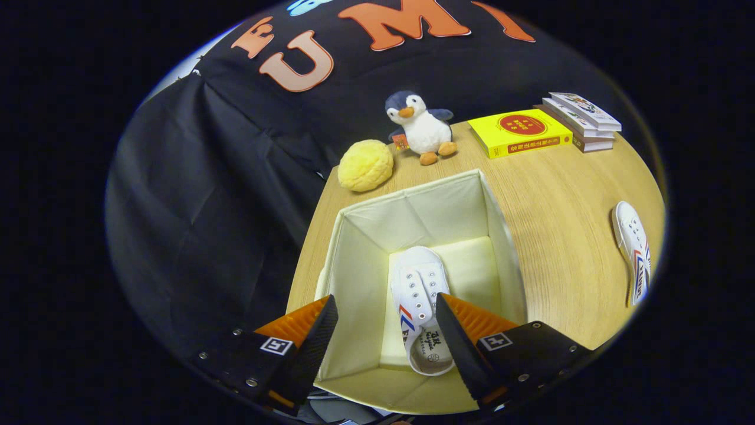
Prompt: To push the yellow book closer to the yellow fuzzy ball, which way in the camera image should the gripper shove it, right or left?
Response: Left

Prompt: If the yellow book is struck on the side facing away from the yellow fuzzy ball, which way does it get knocked from the camera's view, right or left?
Response: Left

